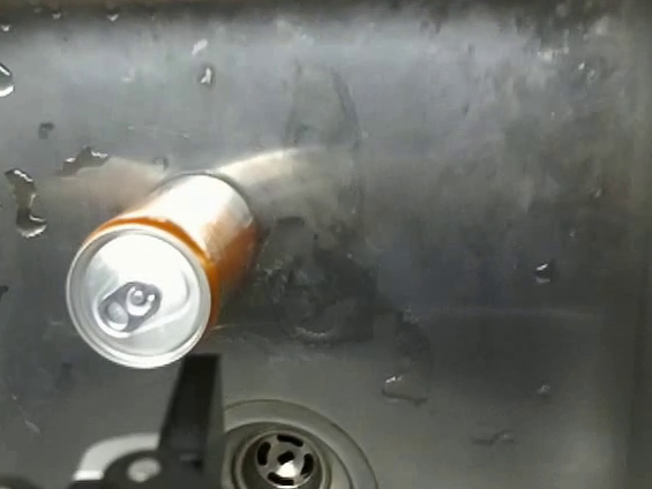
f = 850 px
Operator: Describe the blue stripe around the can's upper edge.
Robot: The band around the can's upper edge is orange, not blue.
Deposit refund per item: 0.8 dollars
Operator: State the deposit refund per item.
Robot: The deposit refund is 0.8 dollars per item.
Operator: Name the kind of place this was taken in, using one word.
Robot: Sink
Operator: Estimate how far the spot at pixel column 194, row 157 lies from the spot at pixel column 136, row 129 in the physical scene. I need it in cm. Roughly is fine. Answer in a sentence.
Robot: The straight-line distance between the spot at pixel column 136, row 129 and the spot at pixel column 194, row 157 is 3 cm.
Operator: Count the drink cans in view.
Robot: There is one drink can.
